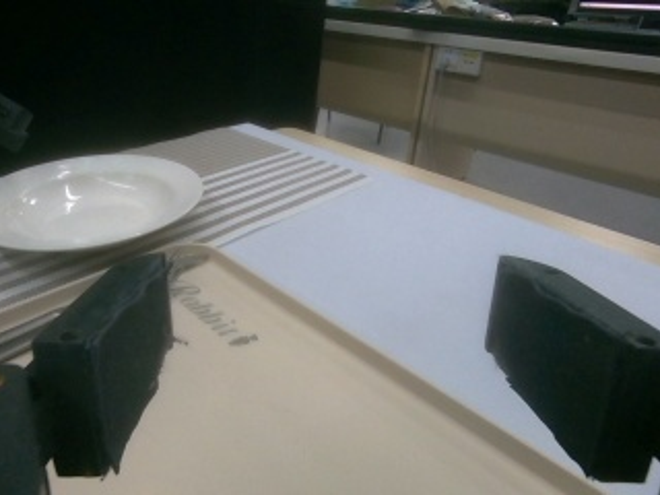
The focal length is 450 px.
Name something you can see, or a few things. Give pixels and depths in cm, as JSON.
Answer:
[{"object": "plate", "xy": [83, 203], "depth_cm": 44.1}, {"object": "tray", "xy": [316, 411], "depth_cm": 25.5}]

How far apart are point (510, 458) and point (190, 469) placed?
0.533ft

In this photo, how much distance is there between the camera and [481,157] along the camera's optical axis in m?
1.474

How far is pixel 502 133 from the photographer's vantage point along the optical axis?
4.564ft

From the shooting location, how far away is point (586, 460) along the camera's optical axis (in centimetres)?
7.9

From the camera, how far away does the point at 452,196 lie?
53.9 centimetres

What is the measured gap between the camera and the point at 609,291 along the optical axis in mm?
394

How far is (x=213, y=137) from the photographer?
68.1cm

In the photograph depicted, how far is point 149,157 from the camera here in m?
0.489

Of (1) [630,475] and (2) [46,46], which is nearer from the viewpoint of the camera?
(1) [630,475]

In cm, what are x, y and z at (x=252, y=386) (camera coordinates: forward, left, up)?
(26.5, 4.7, -8.3)

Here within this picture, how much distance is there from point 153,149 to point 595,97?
113.1 cm

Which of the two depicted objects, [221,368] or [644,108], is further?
[644,108]

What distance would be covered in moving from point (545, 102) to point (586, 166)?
0.207m

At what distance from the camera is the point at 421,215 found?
19.43 inches

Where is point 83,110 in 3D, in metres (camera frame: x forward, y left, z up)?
(0.641, 0.371, 0.207)

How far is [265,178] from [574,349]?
19.49 inches

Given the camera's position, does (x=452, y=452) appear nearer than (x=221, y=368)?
Yes
